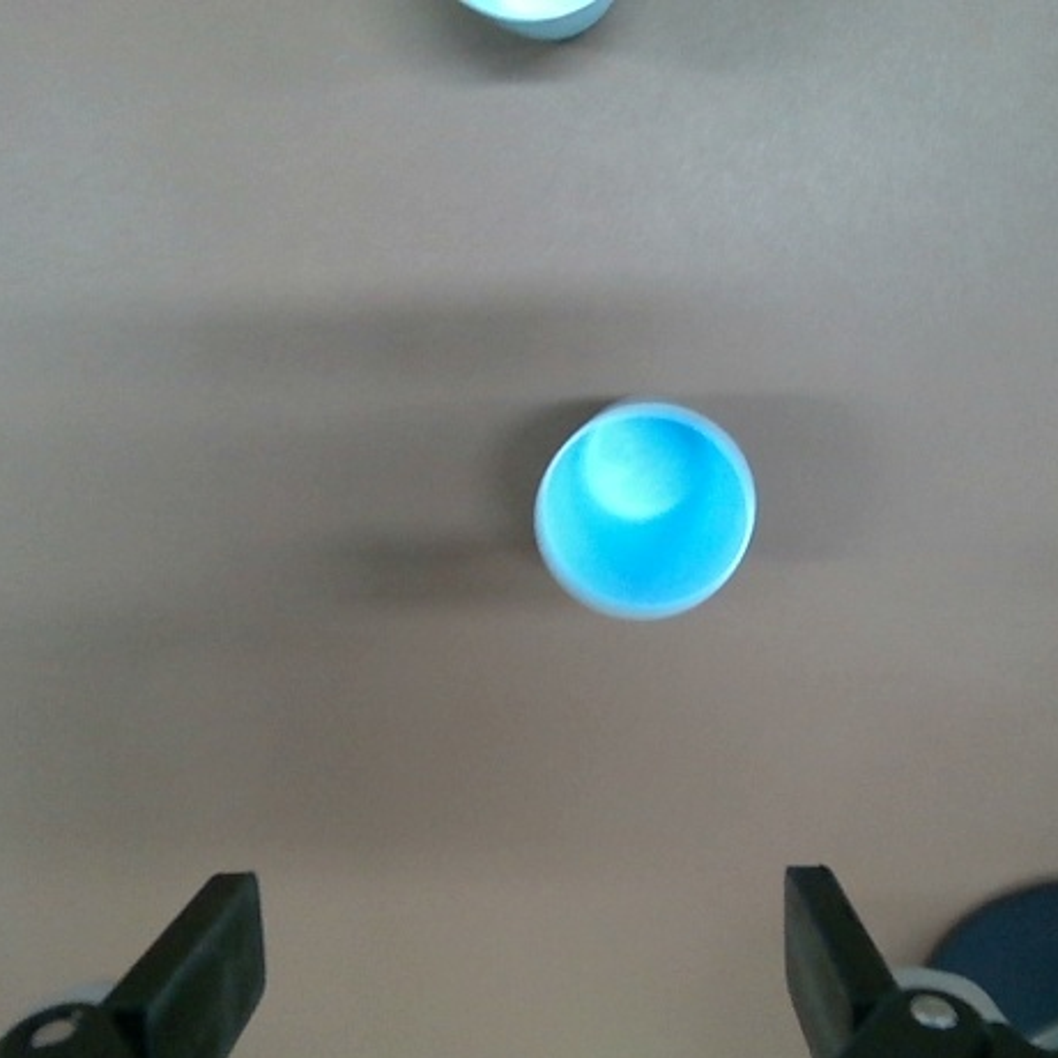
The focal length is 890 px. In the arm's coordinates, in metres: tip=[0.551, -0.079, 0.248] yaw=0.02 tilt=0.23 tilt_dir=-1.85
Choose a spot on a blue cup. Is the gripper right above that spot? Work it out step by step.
Blue cup: at (649, 504)
Spot straight below the gripper: (589, 521)
Error right in the picture ≈ 0.026 m
Error up in the picture ≈ 0.003 m
Picture right, in the arm's axes = (cos(yaw), sin(yaw)) = (cos(0.02), sin(0.02)) = (1.000, 0.020)
Picture up, in the arm's axes = (-sin(yaw), cos(yaw)) = (-0.020, 1.000)
Move = error right × picture right + error up × picture up = 0.026 × (1.000, 0.020) + 0.003 × (-0.020, 1.000) = (0.026, 0.004) m
New position = tip + move = (0.551, -0.079) + (0.026, 0.004) = (0.577, -0.075) m
Length of the move = √(0.026² + 0.004²) = 0.026 m
Lined up (within 0.02 m)? 0.026 ≥ 0.02, so no
